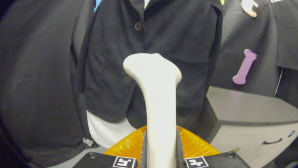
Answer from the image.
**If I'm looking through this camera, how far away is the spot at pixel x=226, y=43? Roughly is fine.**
64 centimeters

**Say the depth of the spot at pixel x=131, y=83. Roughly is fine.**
30 centimeters

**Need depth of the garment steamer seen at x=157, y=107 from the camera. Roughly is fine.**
13 centimeters

